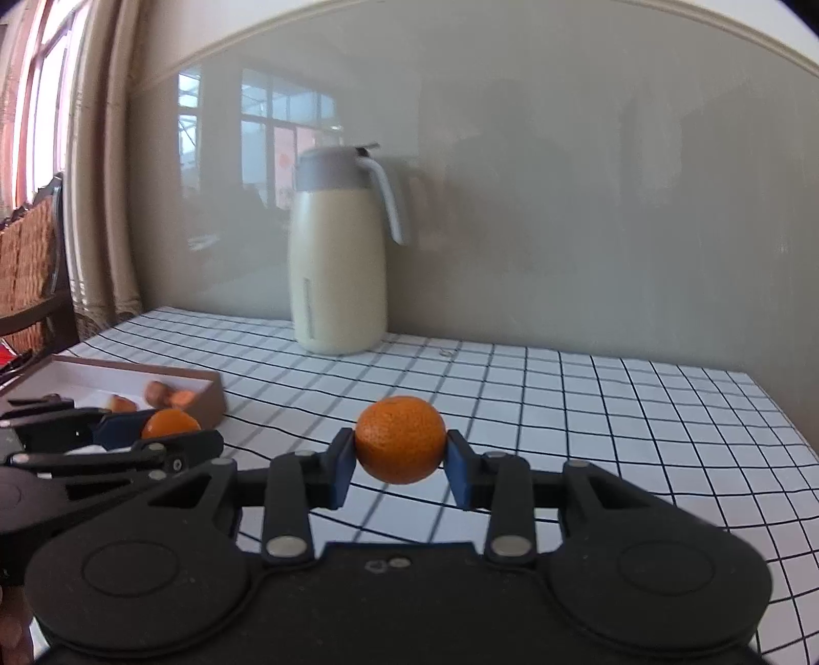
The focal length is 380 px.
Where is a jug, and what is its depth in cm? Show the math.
Position in the image: (337, 266)
Edge pixels: (287, 246), (385, 254)
Size in pixels = √((385 − 287)² + (254 − 246)²) = 98 px
Real size ≈ 13.1 cm
Distance from the camera = focal length × real size ÷ size in pixels = 380 × 13.1 ÷ 98 = 50.8 cm
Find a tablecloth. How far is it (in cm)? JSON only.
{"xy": [589, 409], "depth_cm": 37.3}
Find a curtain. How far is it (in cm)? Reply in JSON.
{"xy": [97, 179], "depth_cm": 60.1}
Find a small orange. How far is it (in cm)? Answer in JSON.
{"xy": [170, 423], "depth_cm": 16.5}
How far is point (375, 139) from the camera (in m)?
0.504
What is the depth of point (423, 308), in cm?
57.3
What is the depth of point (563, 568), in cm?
5.0
